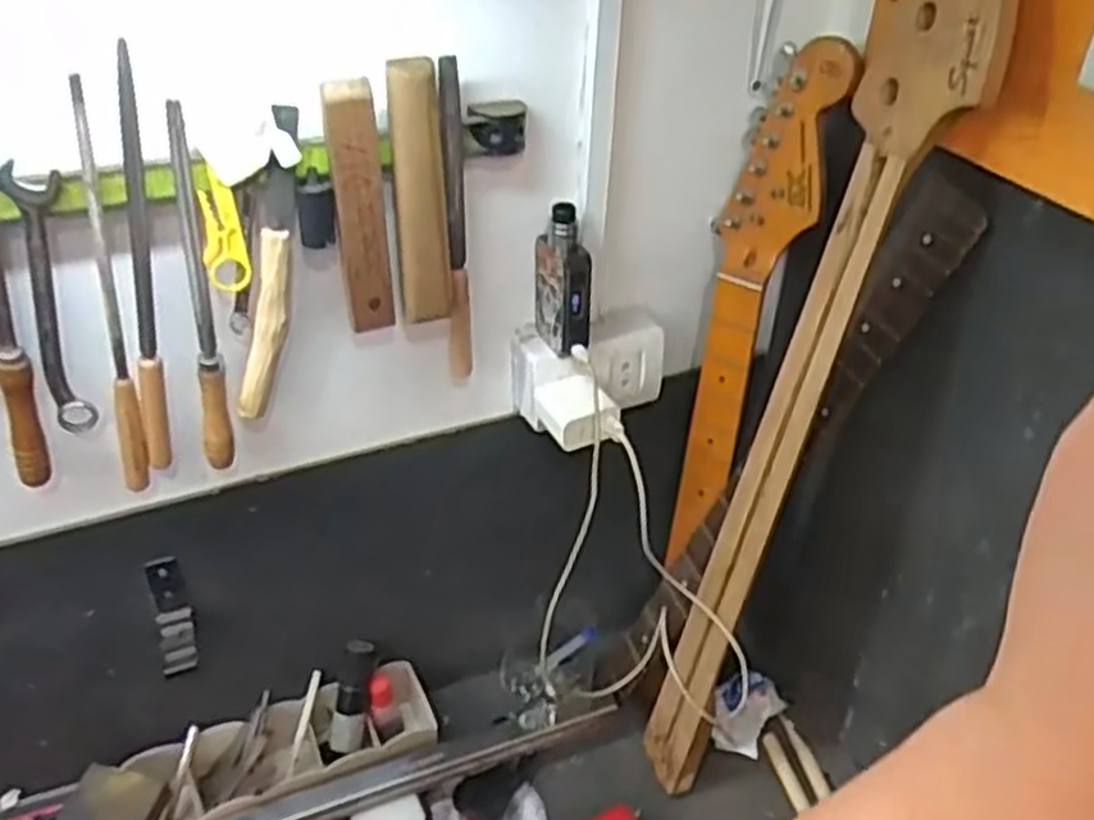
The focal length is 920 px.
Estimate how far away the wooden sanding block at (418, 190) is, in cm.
61.9
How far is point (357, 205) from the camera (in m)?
0.608
